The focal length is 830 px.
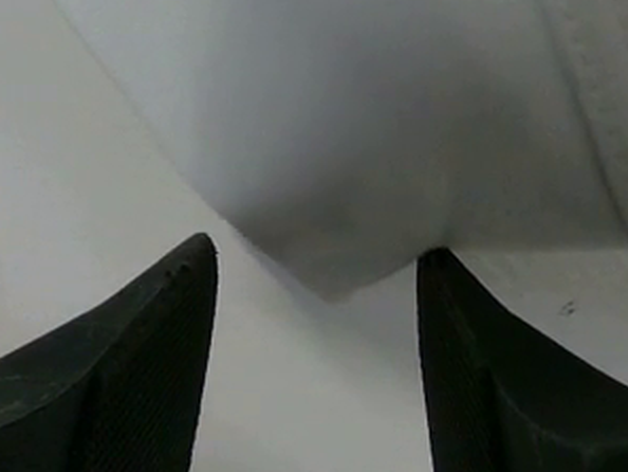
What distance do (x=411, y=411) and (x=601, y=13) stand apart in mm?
113

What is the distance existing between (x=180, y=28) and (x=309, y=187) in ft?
0.12

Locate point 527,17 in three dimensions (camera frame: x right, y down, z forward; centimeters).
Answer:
(2.8, -2.9, 10.7)

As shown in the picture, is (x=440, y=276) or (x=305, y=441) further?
(x=305, y=441)

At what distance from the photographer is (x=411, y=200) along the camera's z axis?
0.460 ft

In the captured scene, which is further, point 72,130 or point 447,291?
point 72,130

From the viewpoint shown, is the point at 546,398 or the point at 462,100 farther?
the point at 462,100

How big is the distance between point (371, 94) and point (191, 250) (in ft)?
0.13

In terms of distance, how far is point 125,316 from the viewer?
0.345 ft

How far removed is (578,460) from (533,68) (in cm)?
7.9

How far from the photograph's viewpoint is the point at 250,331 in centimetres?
18.7

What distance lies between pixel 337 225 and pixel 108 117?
4.5 centimetres

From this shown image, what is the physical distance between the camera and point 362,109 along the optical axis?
5.04 inches

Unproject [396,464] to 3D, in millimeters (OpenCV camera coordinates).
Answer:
(21, 57, 214)

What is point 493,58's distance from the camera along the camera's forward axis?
0.11m

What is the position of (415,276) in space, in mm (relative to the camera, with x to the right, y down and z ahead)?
(19, 7, 155)

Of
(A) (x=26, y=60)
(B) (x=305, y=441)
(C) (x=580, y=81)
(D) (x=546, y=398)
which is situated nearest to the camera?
(D) (x=546, y=398)

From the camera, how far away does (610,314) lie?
0.15 metres

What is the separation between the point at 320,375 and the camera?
19.3cm

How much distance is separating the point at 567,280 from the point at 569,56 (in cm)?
4.8

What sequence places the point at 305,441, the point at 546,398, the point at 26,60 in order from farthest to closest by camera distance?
the point at 305,441 → the point at 26,60 → the point at 546,398

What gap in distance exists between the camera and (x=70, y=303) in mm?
202

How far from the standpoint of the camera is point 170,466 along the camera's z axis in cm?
11.4
